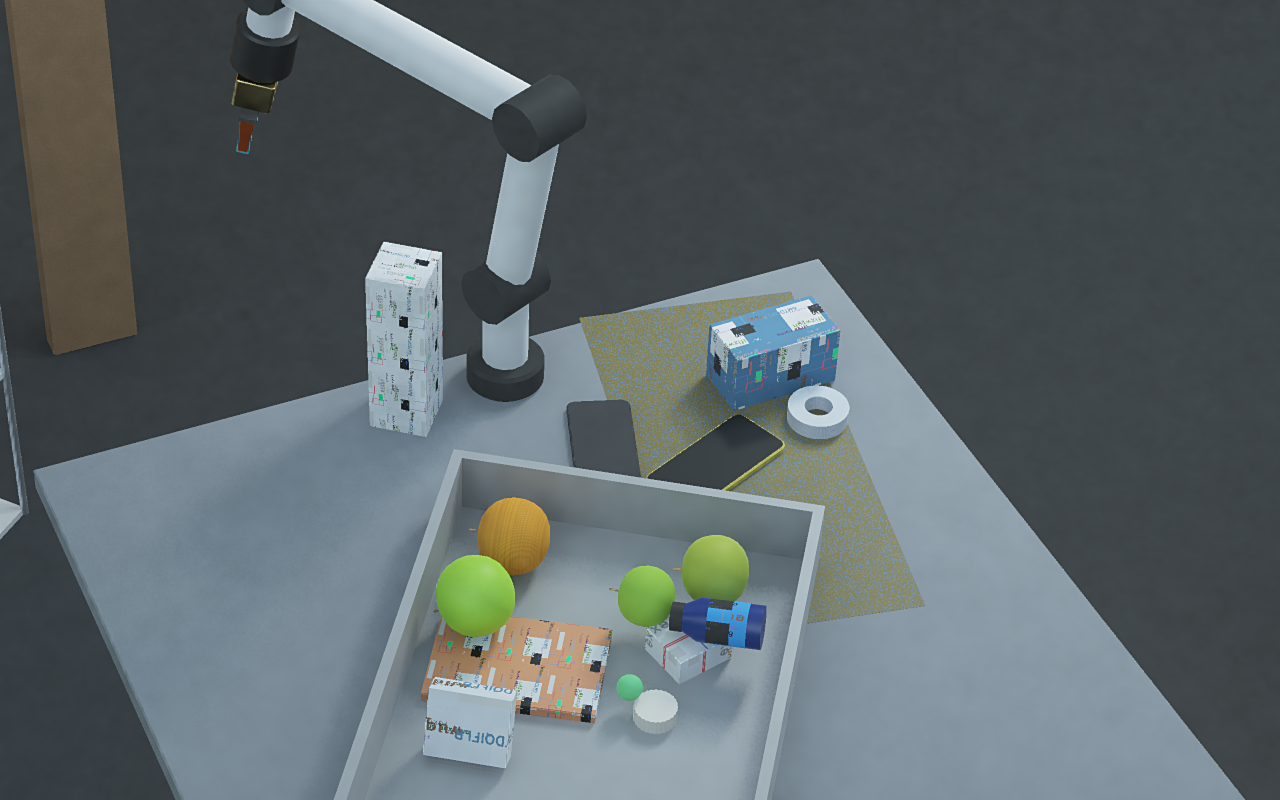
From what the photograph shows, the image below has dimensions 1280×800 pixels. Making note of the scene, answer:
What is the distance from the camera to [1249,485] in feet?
14.772

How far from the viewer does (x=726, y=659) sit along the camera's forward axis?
304.7cm

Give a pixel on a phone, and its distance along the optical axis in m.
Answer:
(603, 437), 3.287 m

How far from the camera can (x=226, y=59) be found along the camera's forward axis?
522.7 cm

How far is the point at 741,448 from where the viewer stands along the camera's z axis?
10.767 feet

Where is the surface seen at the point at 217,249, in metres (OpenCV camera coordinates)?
(-0.687, -0.245, 4.832)

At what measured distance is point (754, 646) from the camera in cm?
299.3

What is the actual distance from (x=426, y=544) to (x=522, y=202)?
381 mm

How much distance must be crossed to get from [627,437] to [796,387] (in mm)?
212

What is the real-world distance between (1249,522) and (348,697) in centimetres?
188.7

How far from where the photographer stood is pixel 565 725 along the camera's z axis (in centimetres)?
297.4

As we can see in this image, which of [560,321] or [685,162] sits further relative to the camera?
[685,162]

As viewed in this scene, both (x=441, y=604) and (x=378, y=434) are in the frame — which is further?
(x=378, y=434)

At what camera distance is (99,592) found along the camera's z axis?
10.144ft

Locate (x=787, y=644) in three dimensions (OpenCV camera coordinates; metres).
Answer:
(0.147, 0.244, 2.969)

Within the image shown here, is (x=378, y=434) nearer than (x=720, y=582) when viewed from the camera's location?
No

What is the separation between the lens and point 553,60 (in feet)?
17.263

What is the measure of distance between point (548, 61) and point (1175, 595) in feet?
5.237
